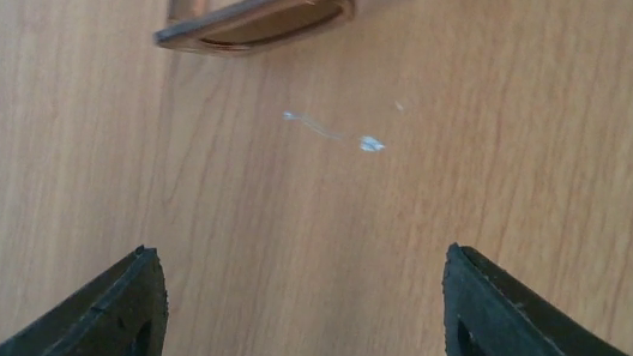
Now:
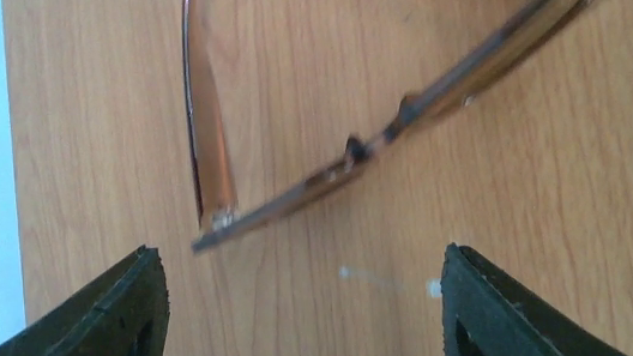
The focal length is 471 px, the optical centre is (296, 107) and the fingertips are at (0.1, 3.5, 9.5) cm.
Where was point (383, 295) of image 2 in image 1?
[318, 140]
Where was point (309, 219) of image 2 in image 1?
[270, 62]
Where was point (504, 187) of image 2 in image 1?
[461, 63]
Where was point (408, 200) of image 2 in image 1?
[369, 59]
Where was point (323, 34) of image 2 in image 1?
out of view
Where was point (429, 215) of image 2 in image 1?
[385, 75]
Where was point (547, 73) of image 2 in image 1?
out of view
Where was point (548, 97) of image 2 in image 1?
out of view
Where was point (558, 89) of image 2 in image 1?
out of view
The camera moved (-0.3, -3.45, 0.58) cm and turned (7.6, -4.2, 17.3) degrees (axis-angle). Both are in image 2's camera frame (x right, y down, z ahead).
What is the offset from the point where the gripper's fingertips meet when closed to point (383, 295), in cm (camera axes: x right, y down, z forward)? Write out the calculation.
Same point in image 1: (318, 140)
Lens distortion: small
Without the rotation = (318, 140) rotated by (-7.6, 4.2, -17.3) degrees = (372, 190)
Parallax in y = 190 - 295 = -105 px
Pixels from centre = 190 - 107 = 83 px
Depth = (focal length * move down - pixels from centre * move ahead) / parallax = (471 * (-3.45) - 83 * 0.58) / (-105) = (-1624.95 - 48.14) / (-105) = -1673.09 / (-105) = 15.9 cm
Right of the camera = (x - centre x) * depth / focal length = (383 - 296) * 15.9 / 471 = 2.9 cm
Down from the camera = (y - centre y) * depth / focal length = (295 - 107) * 15.9 / 471 = 6.3 cm
From the fingertips = (right, down, depth) - fingertips = (2.9, 6.3, 15.9) - (0.1, 3.5, 9.5) = (2.8, 2.8, 6.4) cm
Between the fingers? no
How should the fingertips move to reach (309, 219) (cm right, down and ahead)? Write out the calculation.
Same point in image 1: (270, 62)
Lens distortion: small
Without the rotation = (270, 62) rotated by (-7.6, 4.2, -17.3) degrees = (301, 128)
Parallax in y = 128 - 219 = -91 px
Pixels from centre = 128 - 107 = 21 px
Depth = (focal length * move down - pixels from centre * move ahead) / parallax = (471 * (-3.45) - 21 * 0.58) / (-91) = (-1624.95 - 12.18) / (-91) = -1637.13 / (-91) = 18.0 cm
Right of the camera = (x - centre x) * depth / focal length = (309 - 296) * 18.0 / 471 = 0.5 cm
Down from the camera = (y - centre y) * depth / focal length = (219 - 107) * 18.0 / 471 = 4.3 cm
From the fingertips = (right, down, depth) - fingertips = (0.5, 4.3, 18.0) - (0.1, 3.5, 9.5) = (0.4, 0.8, 8.5) cm
Between the fingers? no
